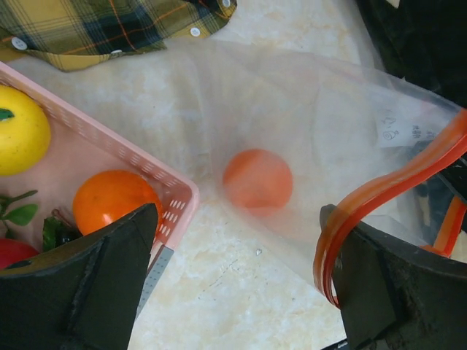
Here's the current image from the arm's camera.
In which direction and by how much should the end effector translate sideways to align with the orange ball at x=112, y=193, in m? Use signs: + is right.
-0.114

In which direction and by how much should the end effector translate sideways to align with the lemon at x=25, y=127, in m? Positive means right.
-0.181

In which direction and by how much should the end effector translate sideways to align with the basket at x=86, y=149, in m? Positive means right.
-0.169

Determine the axial distance between the fingertips and the lemon at x=25, y=127. Answer in m.
0.101

